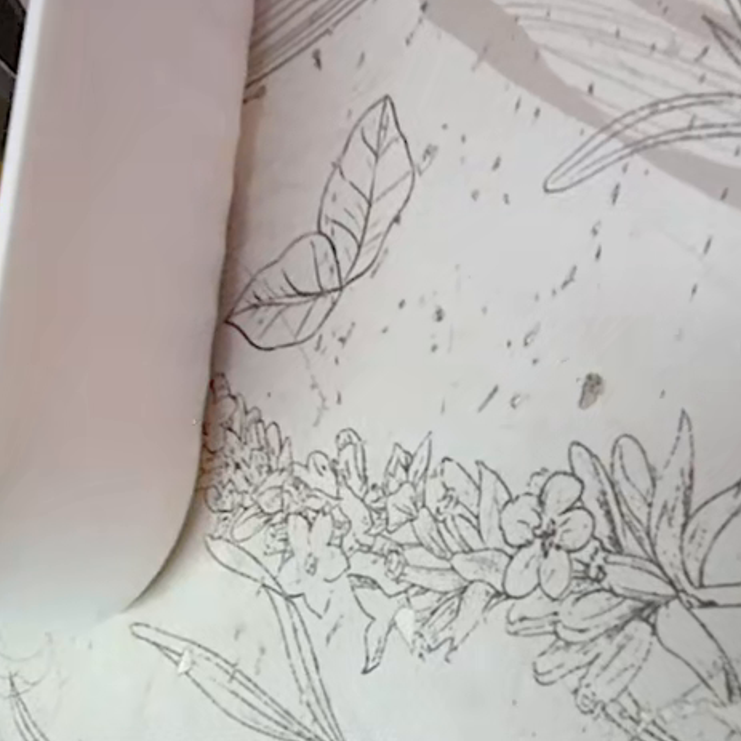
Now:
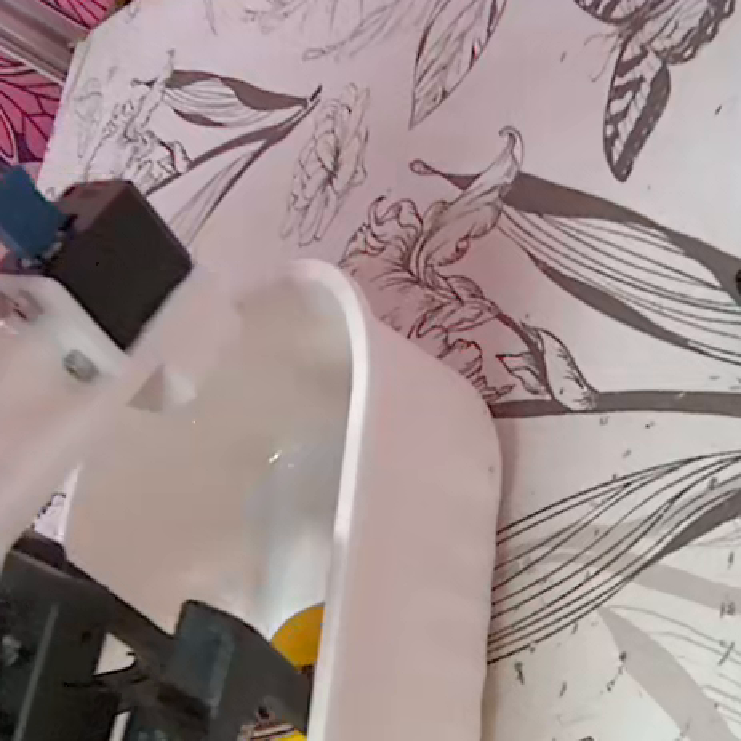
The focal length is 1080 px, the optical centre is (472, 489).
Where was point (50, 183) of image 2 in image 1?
out of view
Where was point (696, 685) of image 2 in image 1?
[498, 7]
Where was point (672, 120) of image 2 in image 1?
out of view
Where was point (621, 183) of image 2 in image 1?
out of view
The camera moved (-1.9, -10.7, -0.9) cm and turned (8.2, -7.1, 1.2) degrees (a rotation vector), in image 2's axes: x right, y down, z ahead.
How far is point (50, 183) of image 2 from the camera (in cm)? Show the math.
In image 1: out of view, so can't triangulate
Depth by eye ≈ 69.8 cm
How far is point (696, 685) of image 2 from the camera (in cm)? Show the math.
In image 1: (498, 7)
Lens distortion: small, but non-square pixels can throw off triangulation
Depth by eye ≈ 25.3 cm
